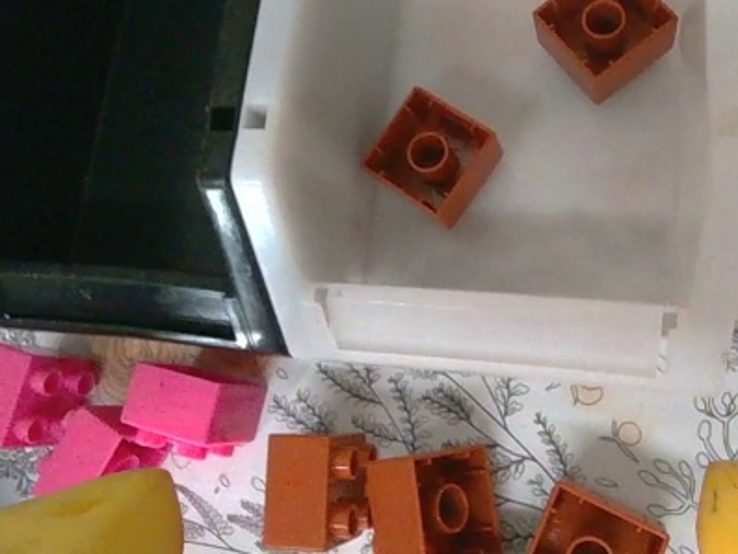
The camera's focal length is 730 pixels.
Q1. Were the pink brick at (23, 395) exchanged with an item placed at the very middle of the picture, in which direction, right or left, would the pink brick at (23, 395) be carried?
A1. right

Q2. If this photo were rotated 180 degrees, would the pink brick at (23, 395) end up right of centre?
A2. yes

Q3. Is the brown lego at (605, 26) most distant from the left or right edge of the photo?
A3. left

